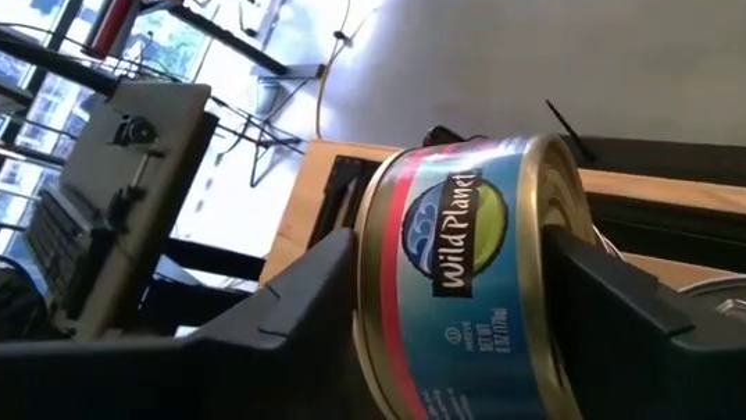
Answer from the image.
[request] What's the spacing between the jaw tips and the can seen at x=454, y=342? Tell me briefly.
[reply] Something like 2.5 centimetres.
